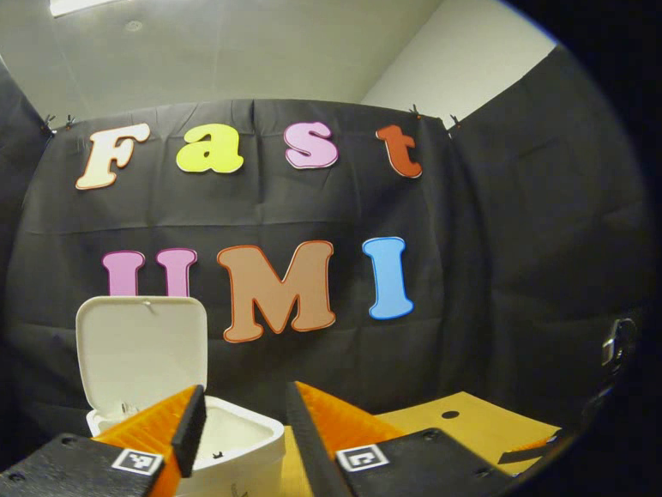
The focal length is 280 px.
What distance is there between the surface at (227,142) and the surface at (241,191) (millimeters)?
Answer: 221 millimeters
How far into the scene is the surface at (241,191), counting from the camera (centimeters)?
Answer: 74.9 centimeters
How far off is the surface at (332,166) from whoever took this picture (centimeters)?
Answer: 84.1 centimeters
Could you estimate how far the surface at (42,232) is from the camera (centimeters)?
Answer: 49.0 centimeters
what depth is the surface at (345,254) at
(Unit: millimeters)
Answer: 781 millimeters
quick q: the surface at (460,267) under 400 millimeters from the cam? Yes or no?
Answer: No
